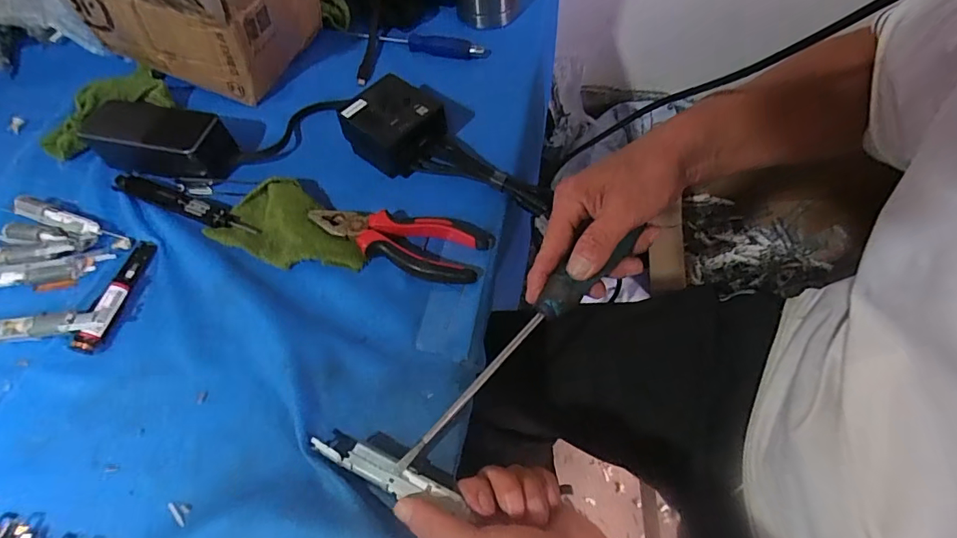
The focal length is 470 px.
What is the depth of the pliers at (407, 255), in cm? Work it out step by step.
Opposite edges: (307, 216), (495, 243)
Actual span parallel to the image plane ≈ 16.6 cm
Apparent span = sqrt((495 - 307)^2 + (243 - 216)^2) = 190 px
Distance from the camera = focal length * actual span / apparent span = 470 * 16.6 / 190 = 41.1 cm
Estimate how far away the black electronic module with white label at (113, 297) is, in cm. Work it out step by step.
Opposite edges: (146, 241), (82, 352)
Actual span parallel to the image plane ≈ 10.8 cm
Apparent span = sqrt((146 - 82)^2 + (352 - 241)^2) = 128 px
Distance from the camera = focal length * actual span / apparent span = 470 * 10.8 / 128 = 39.7 cm
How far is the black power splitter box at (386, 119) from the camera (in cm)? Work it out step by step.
Opposite edges: (425, 89), (362, 159)
Actual span parallel to the image plane ≈ 9.1 cm
Apparent span = sqrt((425 - 362)^2 + (159 - 89)^2) = 94 px
Distance from the camera = focal length * actual span / apparent span = 470 * 9.1 / 94 = 45.5 cm
